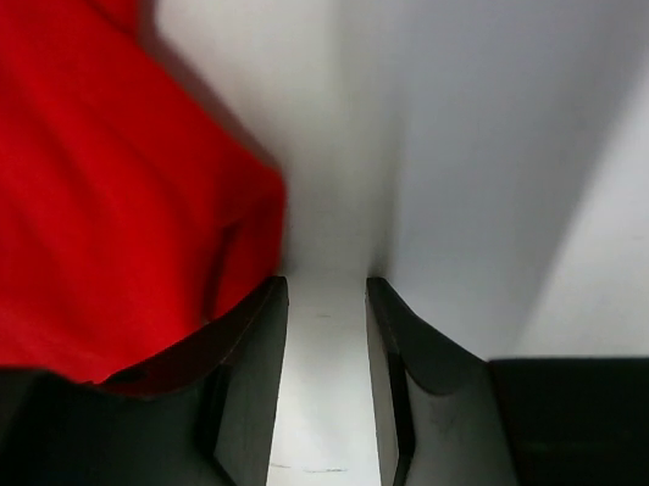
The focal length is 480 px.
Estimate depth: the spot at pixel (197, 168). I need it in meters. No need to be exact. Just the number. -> 0.12
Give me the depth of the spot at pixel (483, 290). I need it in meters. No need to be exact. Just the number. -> 0.14
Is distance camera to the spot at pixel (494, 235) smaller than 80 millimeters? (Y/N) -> N
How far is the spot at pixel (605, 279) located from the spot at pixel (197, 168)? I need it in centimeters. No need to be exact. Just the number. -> 12
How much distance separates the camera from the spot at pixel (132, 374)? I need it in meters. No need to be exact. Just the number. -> 0.08
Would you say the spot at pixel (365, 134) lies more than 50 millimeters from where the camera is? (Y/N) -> Y
